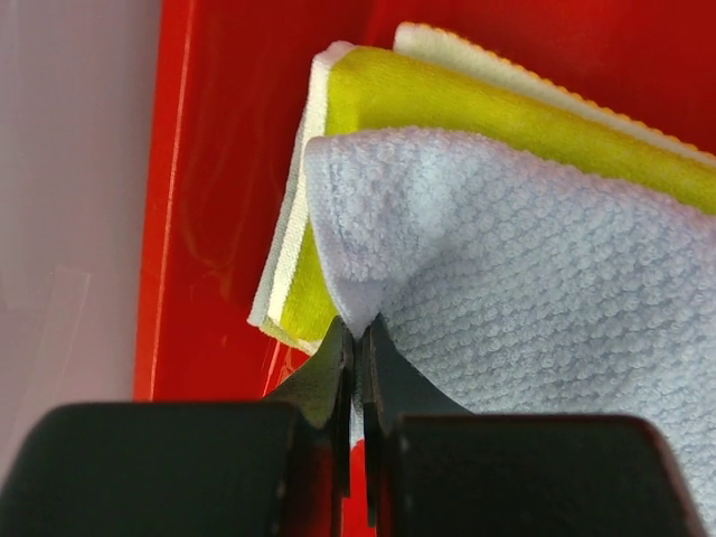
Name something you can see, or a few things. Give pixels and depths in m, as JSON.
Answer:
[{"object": "yellow-green towel", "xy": [448, 101], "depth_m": 0.117}, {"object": "white-grey towel", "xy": [526, 269], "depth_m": 0.121}]

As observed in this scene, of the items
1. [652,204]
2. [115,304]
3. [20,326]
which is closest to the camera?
[652,204]

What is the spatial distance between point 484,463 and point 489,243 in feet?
0.31

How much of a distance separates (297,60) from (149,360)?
0.415 ft

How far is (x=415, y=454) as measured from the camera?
0.106ft

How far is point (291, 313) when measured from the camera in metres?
0.16

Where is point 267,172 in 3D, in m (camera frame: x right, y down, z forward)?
(-0.036, -0.036, 0.163)

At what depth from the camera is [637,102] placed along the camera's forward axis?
0.13m

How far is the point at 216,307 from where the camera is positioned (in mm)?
184

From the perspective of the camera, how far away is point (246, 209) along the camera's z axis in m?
0.17

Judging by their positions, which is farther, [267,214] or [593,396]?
[267,214]

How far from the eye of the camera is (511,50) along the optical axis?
0.456 ft

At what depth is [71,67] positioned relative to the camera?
121 mm

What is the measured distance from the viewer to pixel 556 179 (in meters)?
0.11

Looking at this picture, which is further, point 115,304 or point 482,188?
point 115,304

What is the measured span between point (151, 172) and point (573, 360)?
0.14 metres

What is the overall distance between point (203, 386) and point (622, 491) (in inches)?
8.17

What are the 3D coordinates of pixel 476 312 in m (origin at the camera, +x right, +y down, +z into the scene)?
(0.033, 0.012, 0.128)
